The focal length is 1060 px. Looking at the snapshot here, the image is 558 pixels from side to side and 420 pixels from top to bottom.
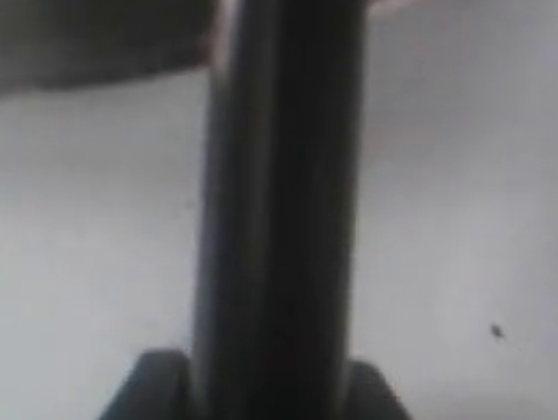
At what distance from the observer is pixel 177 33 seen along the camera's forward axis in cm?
10.9

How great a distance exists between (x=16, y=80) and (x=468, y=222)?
2.18 inches

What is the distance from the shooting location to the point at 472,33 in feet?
0.393

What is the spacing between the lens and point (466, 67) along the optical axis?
4.77 inches

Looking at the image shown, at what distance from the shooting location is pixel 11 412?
0.425 feet

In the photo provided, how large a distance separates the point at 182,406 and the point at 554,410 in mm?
57

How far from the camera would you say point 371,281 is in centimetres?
12.9

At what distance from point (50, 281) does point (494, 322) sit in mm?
54

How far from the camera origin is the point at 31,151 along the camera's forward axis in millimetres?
119

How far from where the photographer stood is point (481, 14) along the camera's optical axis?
119 millimetres

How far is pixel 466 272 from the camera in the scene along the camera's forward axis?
0.130 meters

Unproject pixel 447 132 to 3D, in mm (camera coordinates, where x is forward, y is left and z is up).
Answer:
(123, -20, 9)

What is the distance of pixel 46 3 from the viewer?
107mm

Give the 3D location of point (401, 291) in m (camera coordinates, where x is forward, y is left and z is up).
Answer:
(0.130, -0.015, -0.010)

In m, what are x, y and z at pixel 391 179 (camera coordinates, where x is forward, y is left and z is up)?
(0.125, -0.013, 0.004)

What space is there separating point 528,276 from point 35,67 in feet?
0.211
